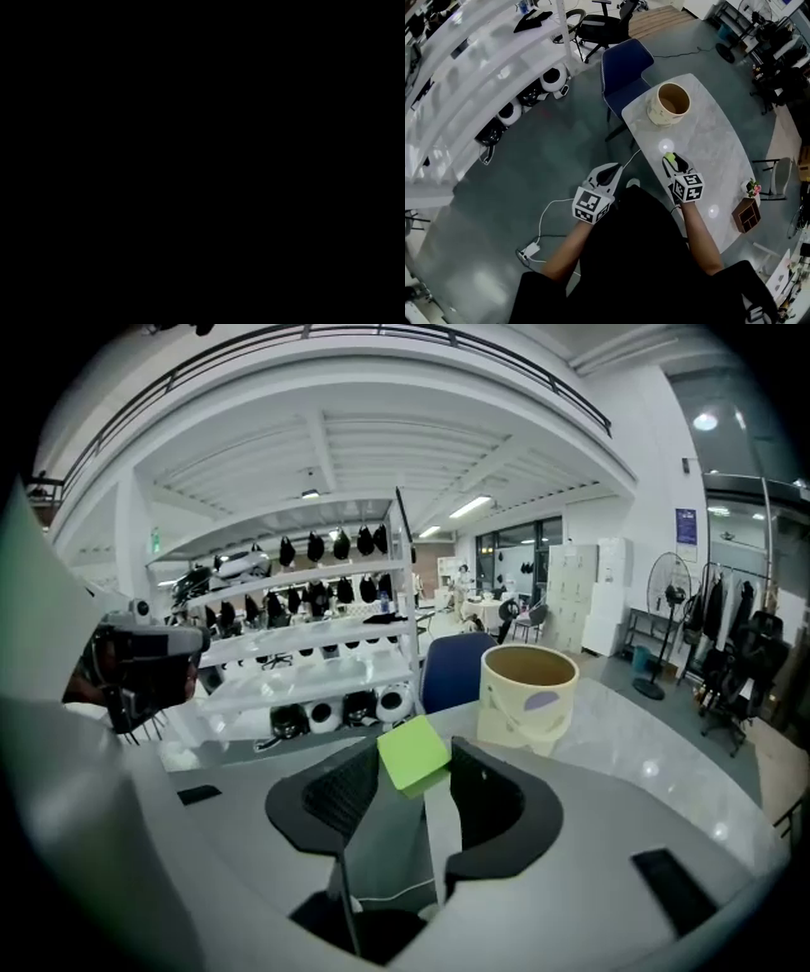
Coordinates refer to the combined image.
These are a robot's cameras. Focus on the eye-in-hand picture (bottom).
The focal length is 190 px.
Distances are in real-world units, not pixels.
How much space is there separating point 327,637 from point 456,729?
3.257ft

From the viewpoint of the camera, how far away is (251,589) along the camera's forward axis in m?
0.913

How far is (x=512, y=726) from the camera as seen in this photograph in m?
0.287

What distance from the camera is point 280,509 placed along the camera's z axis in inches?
32.00

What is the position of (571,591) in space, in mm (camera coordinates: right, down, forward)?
(2527, -894, 2539)

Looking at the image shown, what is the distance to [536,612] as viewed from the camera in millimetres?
3029

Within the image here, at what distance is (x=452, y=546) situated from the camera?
529.9 centimetres

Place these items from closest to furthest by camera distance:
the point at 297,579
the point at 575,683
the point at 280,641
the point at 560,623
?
the point at 575,683, the point at 297,579, the point at 280,641, the point at 560,623

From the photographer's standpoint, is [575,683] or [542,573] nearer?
[575,683]

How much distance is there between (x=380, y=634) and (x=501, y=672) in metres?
0.918

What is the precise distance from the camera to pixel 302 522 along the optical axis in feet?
3.874

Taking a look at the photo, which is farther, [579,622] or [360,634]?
[579,622]

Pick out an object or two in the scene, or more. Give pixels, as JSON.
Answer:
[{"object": "lime-green toy block", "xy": [415, 754]}]

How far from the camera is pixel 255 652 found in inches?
41.27

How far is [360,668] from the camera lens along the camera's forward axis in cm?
155.9

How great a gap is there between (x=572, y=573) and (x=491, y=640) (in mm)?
2928

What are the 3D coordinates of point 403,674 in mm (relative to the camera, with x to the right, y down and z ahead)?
(-79, 208, 1389)

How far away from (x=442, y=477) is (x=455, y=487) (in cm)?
30.0
